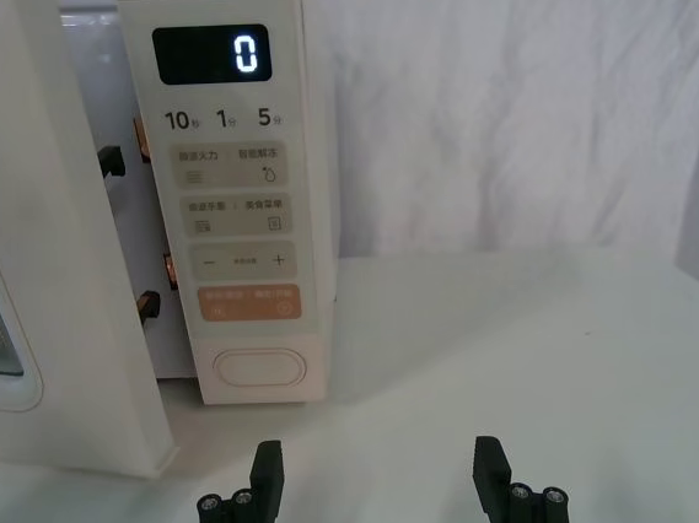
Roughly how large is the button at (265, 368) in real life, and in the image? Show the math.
True size ≈ 5.6 cm
Endpoints: (215, 368), (305, 368)
Size in pixels = 305 - 215 = 90 px
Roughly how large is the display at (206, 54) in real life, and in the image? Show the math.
True size ≈ 5.2 cm
Endpoints: (156, 56), (270, 52)
Size in pixels = √((270 - 156)² + (56 - 52)²) = 114 px
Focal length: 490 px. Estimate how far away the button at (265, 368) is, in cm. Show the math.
Depth = focal length × true size / size in pixels = 490 × 5.6 / 90 = 30.5 cm
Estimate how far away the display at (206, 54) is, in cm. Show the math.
Depth = focal length × true size / size in pixels = 490 × 5.2 / 114 = 22.4 cm
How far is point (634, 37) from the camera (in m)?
0.532
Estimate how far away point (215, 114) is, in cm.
23.2
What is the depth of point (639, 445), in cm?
28.9
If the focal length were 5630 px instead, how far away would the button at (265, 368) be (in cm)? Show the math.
Depth = focal length × true size / size in pixels = 5630 × 5.6 / 90 = 350.3 cm
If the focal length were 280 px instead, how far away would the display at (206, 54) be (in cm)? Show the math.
Depth = focal length × true size / size in pixels = 280 × 5.2 / 114 = 12.8 cm
